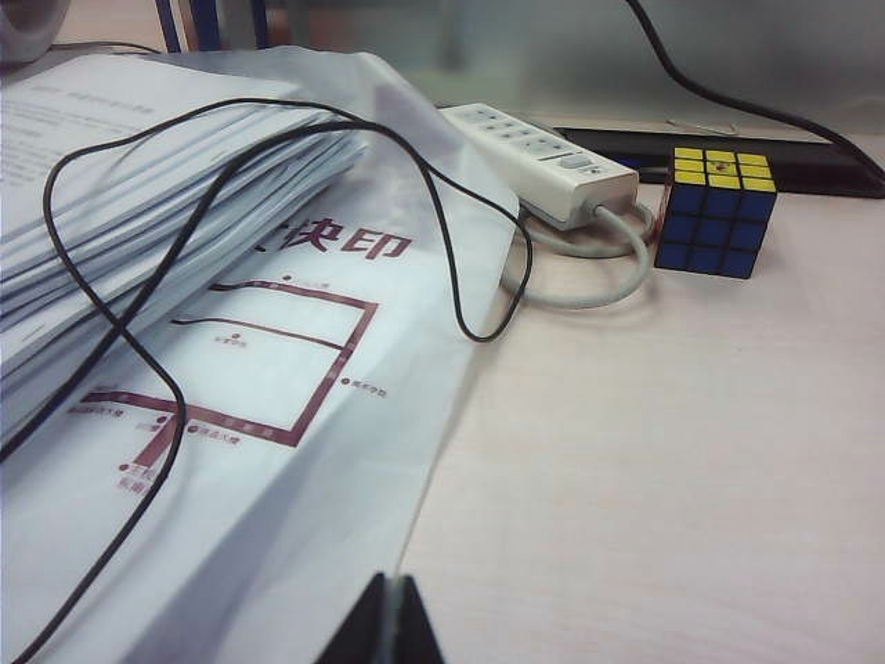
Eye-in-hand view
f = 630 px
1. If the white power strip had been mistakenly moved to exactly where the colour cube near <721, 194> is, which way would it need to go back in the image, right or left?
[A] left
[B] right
A
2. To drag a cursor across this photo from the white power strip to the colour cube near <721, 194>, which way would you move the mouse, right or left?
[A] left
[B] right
B
